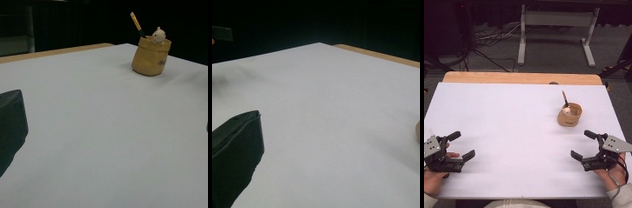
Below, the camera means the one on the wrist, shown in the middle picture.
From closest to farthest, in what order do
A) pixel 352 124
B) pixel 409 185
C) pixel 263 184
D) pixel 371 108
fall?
pixel 409 185, pixel 263 184, pixel 352 124, pixel 371 108

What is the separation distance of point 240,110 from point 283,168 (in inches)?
6.18

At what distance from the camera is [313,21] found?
4.436ft

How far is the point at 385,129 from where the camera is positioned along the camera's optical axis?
24.1cm

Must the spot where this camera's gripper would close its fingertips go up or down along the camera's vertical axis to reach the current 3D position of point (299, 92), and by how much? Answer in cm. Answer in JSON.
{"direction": "up", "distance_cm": 2.8}

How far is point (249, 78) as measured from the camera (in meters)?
0.44

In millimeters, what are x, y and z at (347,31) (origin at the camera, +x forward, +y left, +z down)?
(1540, -264, -600)

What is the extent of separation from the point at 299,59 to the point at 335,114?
1.010ft

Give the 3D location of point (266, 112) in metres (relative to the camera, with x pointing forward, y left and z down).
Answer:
(0.309, 0.078, 0.013)

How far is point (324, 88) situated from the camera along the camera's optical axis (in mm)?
365

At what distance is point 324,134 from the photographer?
0.805 feet

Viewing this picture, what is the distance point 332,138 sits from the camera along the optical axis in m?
0.24

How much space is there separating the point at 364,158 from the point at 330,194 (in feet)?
0.19

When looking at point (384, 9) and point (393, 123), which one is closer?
point (393, 123)

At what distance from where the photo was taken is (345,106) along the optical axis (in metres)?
0.30

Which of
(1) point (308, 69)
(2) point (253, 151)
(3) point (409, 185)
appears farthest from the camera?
(1) point (308, 69)

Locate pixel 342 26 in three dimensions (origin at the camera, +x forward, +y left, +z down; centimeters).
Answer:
(152.8, -21.9, -63.6)

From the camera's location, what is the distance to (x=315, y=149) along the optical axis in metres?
0.22

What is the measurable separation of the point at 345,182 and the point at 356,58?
1.321 ft

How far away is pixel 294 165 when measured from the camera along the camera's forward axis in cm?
20.6

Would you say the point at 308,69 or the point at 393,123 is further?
the point at 308,69

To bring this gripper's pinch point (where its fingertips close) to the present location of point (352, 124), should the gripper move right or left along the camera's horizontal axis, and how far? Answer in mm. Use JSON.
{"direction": "right", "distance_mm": 30}

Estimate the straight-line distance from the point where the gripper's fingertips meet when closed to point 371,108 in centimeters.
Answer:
19.0

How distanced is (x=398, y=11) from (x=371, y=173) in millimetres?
1288

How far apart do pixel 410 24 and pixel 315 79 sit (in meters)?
1.38

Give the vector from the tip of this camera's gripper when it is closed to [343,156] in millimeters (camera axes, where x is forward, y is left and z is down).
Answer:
(98, -9, 52)

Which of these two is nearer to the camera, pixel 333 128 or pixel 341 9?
pixel 333 128
